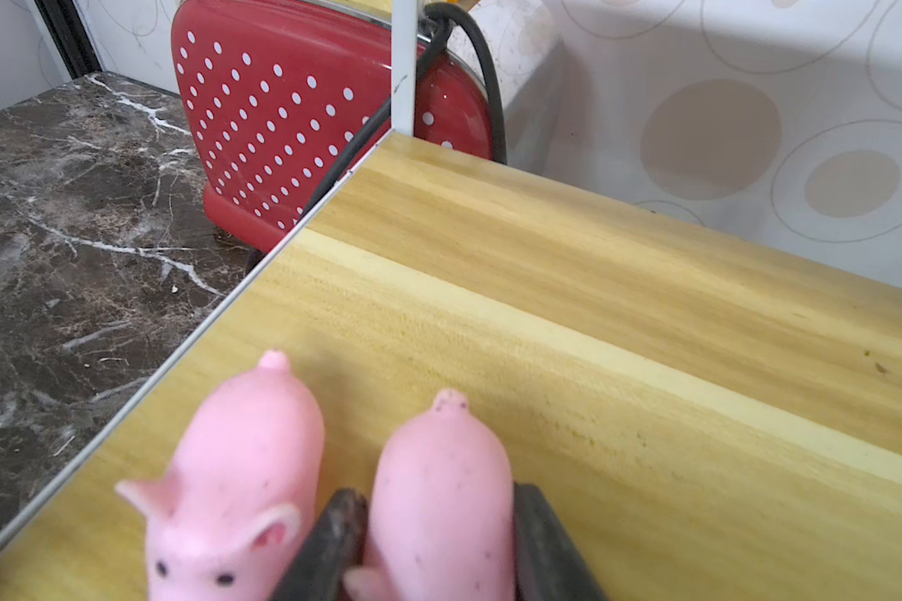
Query: In this wrist-cam shot, is the pink pig at 230,508 right of the fingers? Return a boolean.
Result: False
